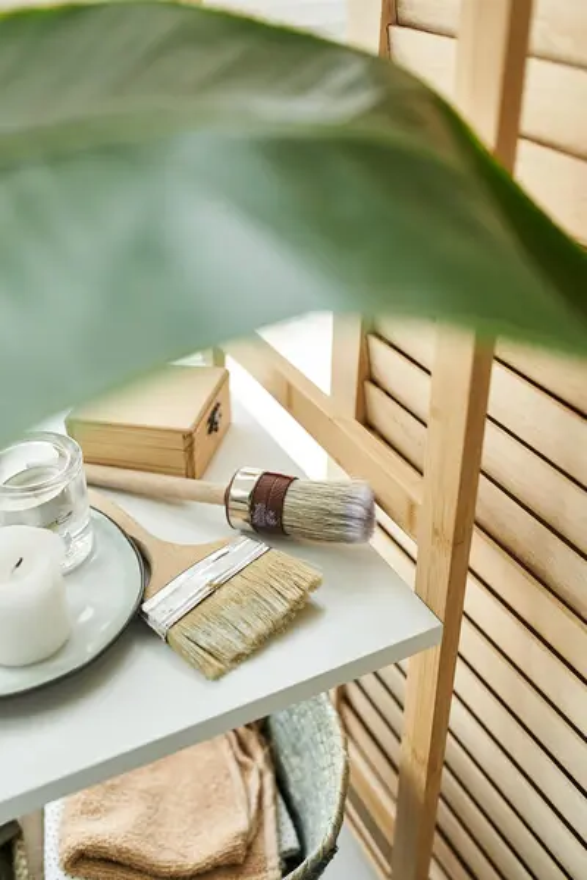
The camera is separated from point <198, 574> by 41 inches.
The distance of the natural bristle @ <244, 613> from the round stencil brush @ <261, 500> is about 4 inches.
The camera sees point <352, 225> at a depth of 18 inches.
